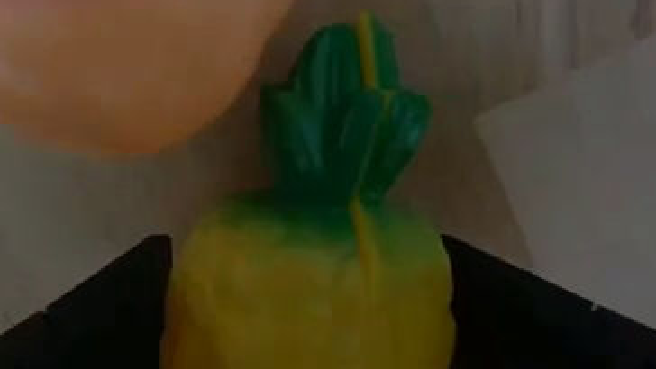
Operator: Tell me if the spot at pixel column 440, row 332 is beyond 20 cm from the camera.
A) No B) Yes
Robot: A
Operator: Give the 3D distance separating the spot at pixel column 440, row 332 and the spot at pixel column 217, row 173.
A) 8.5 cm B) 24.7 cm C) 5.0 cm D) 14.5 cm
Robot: C
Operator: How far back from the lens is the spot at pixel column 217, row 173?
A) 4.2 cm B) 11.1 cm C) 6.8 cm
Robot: B
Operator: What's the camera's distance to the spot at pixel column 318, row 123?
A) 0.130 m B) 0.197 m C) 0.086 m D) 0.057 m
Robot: C
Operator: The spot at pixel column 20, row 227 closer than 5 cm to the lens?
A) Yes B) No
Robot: B
